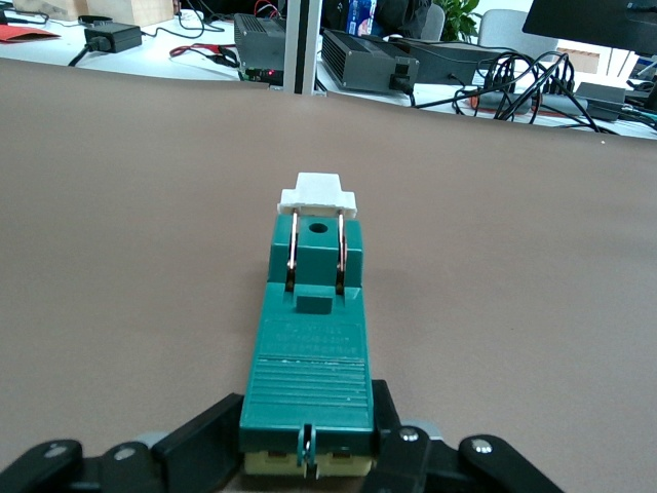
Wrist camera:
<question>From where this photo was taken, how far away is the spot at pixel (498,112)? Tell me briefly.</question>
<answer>Maybe 61.9 centimetres.</answer>
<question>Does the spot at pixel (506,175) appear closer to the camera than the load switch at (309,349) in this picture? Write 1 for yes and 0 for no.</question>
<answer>0</answer>
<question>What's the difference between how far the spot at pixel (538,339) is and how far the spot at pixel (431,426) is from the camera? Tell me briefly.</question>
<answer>Around 5.5 centimetres deeper.</answer>
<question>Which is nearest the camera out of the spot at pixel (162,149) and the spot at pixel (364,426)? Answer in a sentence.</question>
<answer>It looks like the spot at pixel (364,426) is nearer.</answer>
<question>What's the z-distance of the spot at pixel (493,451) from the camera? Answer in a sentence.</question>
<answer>I'd estimate 10.5 centimetres.</answer>
